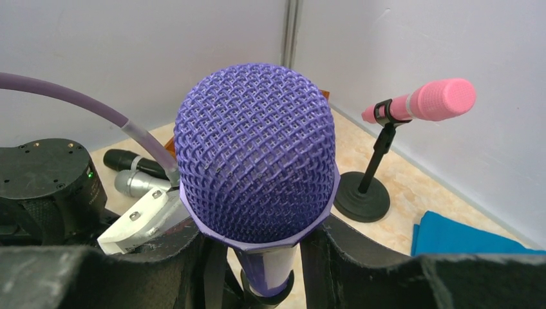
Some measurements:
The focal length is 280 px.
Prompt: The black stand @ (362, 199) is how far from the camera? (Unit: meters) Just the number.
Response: 0.499

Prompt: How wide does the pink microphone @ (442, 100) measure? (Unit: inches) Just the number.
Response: 1.7

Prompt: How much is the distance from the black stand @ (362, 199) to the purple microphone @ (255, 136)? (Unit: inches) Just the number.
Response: 18.2

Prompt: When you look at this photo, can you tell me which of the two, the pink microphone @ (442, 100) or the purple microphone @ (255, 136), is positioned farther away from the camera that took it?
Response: pink microphone

